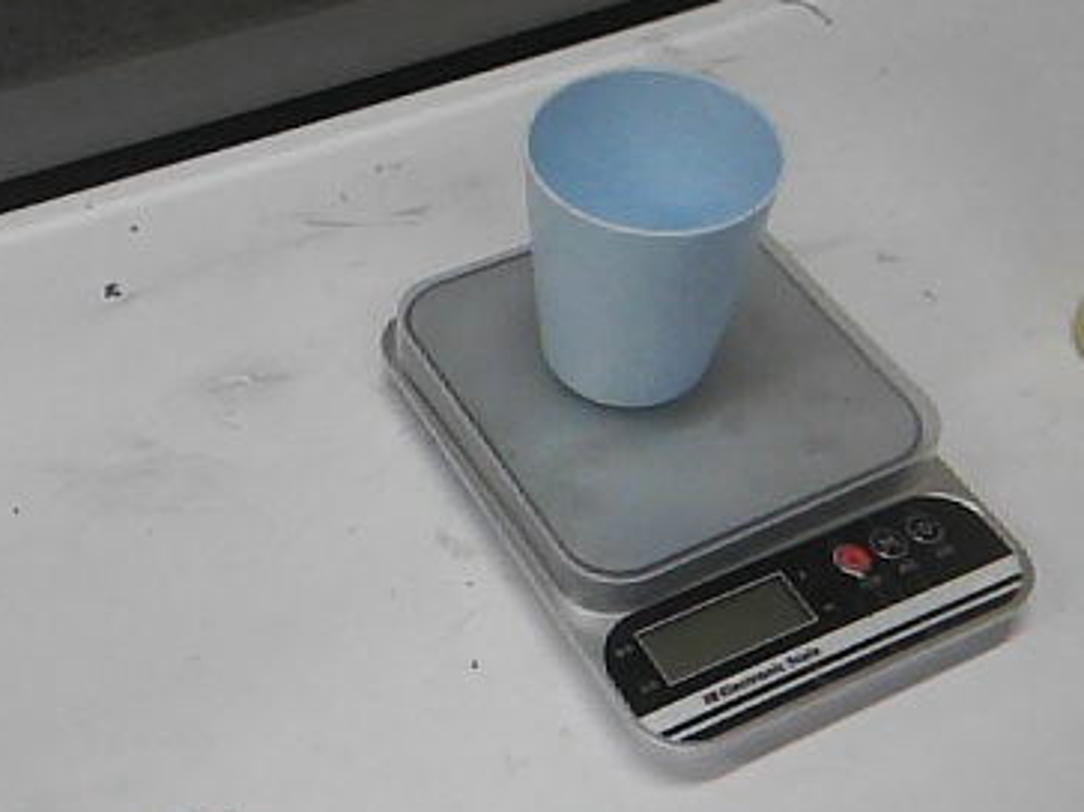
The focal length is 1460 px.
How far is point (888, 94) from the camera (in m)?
0.650
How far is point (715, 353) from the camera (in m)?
0.477
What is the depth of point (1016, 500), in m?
0.510
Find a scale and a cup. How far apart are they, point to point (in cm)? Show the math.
Scale: at (759, 553), depth: about 46.3 cm
Cup: at (652, 165), depth: about 45.8 cm
Difference in the image plane: about 12.6 cm
Depth difference = 46.3 - 45.8 = 0.5 cm
Straight-line distance = sqrt(difference in the image plane^2 + depth difference^2) = sqrt(12.6^2 + 0.5^2) = 12.6 cm
